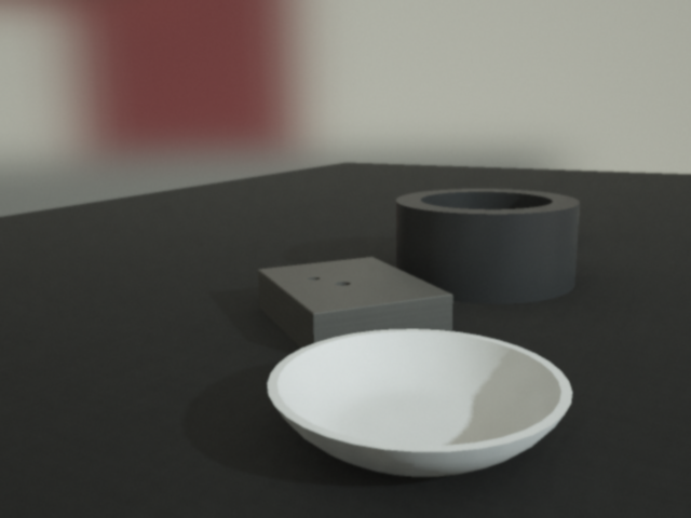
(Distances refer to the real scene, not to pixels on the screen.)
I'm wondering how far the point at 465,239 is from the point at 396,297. 7.3 centimetres.
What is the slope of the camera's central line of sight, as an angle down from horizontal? 13 degrees.
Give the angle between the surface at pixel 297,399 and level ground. 48 degrees.
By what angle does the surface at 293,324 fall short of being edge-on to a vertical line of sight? 0 degrees.
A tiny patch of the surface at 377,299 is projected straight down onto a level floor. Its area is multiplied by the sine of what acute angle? 89 degrees.
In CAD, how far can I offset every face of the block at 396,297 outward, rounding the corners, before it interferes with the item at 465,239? 2.0 centimetres.
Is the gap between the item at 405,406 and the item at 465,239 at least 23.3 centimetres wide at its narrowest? No.
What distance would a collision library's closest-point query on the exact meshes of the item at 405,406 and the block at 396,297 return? 2.9 centimetres.
